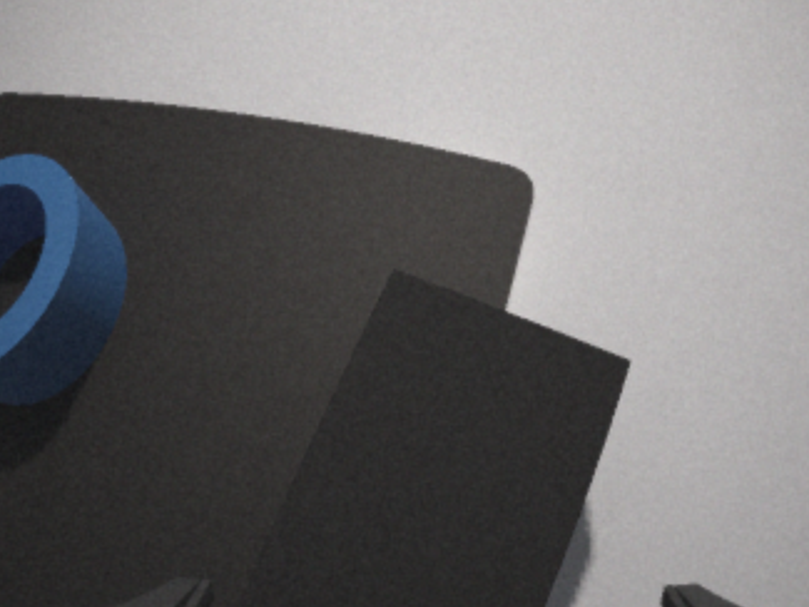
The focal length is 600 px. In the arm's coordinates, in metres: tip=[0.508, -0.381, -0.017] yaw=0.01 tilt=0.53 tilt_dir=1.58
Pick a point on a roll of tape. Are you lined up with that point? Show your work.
Roll of tape: pixel (53, 304)
Going straight down, the gripper lands at: (436, 590)
Error right in the image ≈ -0.153 m
Error up in the image ≈ 0.092 m
Image right, in the arm's axes = (cos(yaw), sin(yaw)) = (cos(0.01), sin(0.01)) = (1.000, 0.010)
Image up, in the arm's axes = (-sin(yaw), cos(yaw)) = (-0.010, 1.000)
Move = error right × image right + error up × image up = -0.153 × (1.000, 0.010) + 0.092 × (-0.010, 1.000) = (-0.154, 0.090) m
Goal = tip + move = (0.508, -0.381) + (-0.154, 0.090) = (0.354, -0.291) m
Distance to move = √((-0.154)² + 0.090²) = 0.178 m
Lined up (within 0.02 m)? 0.178 ≥ 0.02, so no
